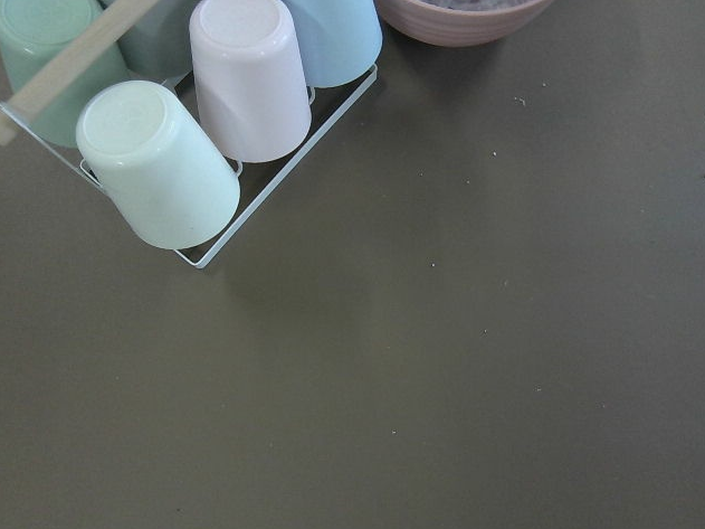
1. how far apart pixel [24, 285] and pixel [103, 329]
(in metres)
0.076
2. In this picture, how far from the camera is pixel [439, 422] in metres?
0.398
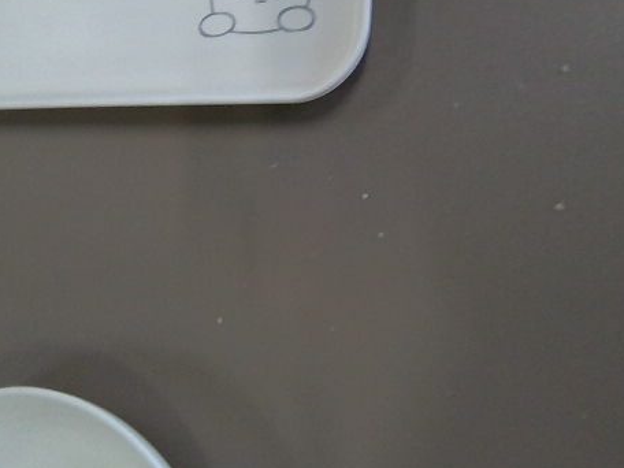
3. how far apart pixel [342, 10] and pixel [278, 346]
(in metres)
0.155
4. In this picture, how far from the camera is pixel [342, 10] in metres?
0.281
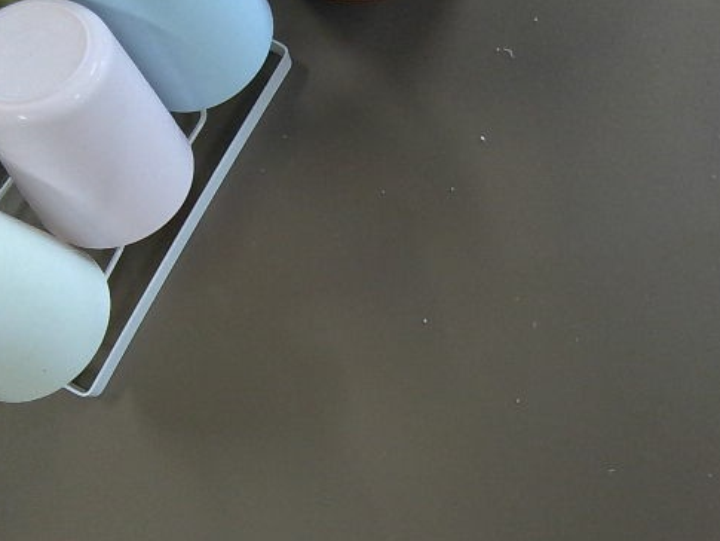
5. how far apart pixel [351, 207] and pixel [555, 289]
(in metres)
0.124
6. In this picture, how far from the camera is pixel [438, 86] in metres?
0.407
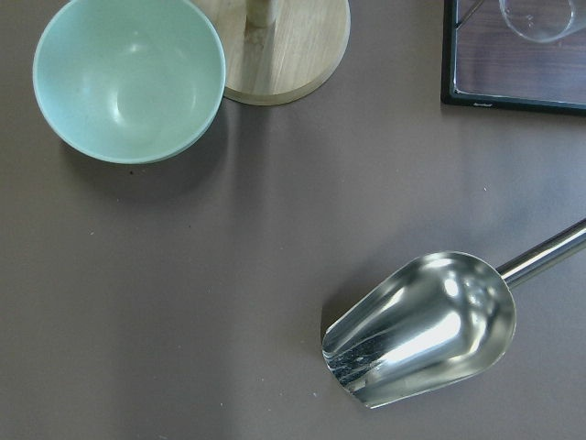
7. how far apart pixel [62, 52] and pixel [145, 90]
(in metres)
0.072
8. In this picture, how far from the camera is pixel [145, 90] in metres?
0.395
